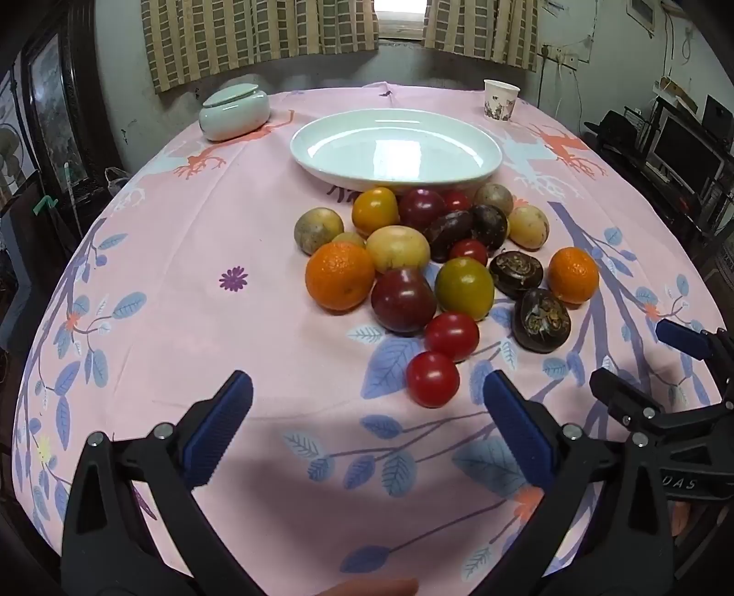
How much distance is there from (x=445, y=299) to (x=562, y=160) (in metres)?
0.38

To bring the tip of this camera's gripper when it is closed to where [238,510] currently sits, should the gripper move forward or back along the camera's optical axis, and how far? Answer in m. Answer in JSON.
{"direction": "back", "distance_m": 0.024}

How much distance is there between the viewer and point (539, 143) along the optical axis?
1.226 ft

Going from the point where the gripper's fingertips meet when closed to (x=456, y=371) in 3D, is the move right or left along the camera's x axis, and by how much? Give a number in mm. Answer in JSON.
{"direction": "right", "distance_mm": 49}

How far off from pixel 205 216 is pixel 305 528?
0.29 metres

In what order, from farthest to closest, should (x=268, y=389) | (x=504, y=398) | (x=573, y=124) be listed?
(x=573, y=124), (x=268, y=389), (x=504, y=398)

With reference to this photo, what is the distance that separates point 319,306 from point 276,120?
0.43 meters

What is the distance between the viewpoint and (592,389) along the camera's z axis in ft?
0.38

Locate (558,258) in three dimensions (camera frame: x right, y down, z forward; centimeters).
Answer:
(14.8, -2.5, 18.0)

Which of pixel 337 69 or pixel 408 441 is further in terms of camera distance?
pixel 337 69

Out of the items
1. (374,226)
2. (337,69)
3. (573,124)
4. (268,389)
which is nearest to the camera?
(268,389)

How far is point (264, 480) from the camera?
0.12 metres

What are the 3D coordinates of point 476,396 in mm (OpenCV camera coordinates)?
(65, 62, 149)

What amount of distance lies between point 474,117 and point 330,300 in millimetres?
485

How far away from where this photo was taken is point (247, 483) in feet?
0.38

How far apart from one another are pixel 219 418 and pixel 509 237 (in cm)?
25.8

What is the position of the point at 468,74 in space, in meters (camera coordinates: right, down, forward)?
(0.413, -0.886, 0.845)

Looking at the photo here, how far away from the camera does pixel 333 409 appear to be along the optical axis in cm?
14.8

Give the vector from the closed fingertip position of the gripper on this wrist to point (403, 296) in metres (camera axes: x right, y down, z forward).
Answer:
(0.021, -0.032, 0.028)

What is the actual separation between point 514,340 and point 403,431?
9.7cm

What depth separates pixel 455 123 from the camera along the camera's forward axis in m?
0.35

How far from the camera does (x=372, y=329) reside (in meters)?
0.18

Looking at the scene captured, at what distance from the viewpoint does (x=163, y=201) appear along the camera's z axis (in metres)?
0.28

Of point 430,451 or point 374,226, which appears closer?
point 430,451

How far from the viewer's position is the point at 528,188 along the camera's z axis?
292 millimetres

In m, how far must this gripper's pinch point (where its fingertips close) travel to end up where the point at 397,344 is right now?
0.05

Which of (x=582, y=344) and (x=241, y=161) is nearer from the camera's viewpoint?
(x=582, y=344)
